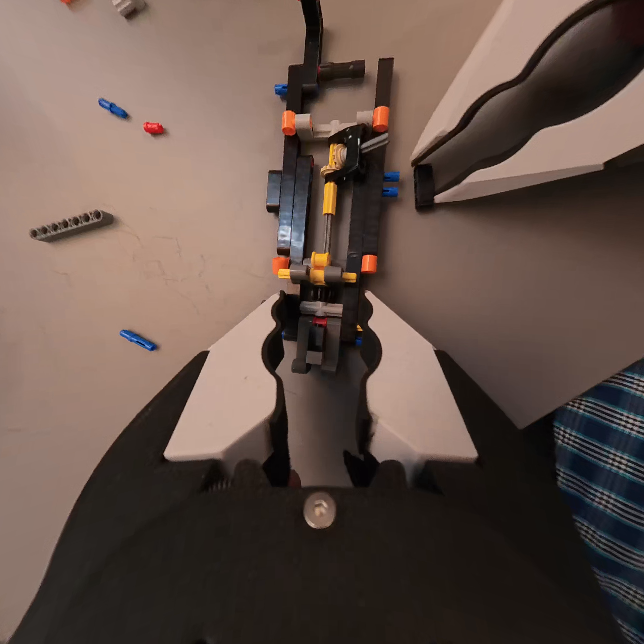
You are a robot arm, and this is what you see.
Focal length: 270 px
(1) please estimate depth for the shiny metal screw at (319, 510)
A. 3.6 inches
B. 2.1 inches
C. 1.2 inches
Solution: B
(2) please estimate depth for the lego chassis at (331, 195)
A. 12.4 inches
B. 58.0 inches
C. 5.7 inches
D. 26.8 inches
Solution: C
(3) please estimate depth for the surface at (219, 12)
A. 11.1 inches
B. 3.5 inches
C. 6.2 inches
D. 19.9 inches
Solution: C
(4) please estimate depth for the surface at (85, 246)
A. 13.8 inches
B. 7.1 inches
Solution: B
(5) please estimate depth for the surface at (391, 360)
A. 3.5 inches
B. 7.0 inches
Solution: A
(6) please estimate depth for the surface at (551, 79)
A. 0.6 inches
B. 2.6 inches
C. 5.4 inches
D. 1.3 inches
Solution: C
